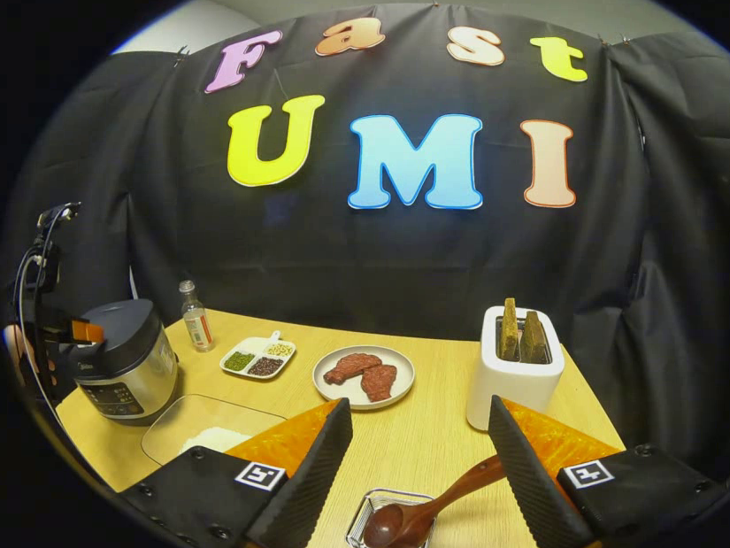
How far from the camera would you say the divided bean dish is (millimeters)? about 596mm
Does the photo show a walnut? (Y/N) N
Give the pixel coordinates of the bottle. column 195, row 315
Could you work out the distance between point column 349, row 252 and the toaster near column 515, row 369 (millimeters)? about 568mm
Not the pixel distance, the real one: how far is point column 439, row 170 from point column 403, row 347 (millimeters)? about 521mm
